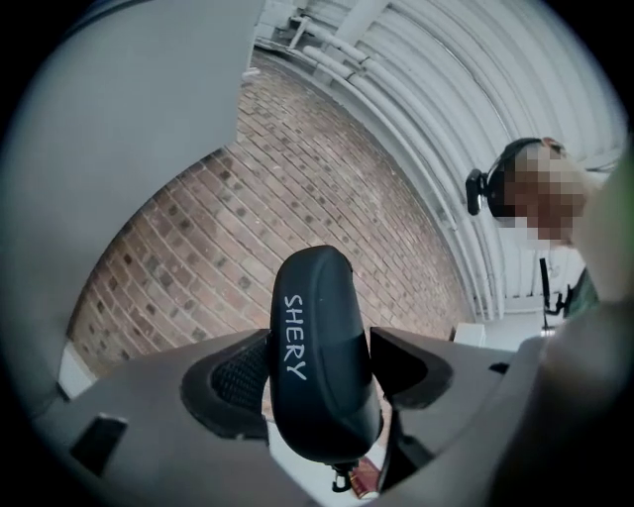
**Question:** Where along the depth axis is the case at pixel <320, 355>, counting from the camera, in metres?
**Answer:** 0.074 metres

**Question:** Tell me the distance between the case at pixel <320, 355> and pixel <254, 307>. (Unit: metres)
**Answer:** 0.472 metres

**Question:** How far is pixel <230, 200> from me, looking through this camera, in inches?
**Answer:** 19.3 inches

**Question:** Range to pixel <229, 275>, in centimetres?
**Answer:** 45.6 centimetres

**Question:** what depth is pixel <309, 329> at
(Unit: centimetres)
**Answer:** 8.2 centimetres

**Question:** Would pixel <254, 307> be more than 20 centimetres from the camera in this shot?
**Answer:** yes

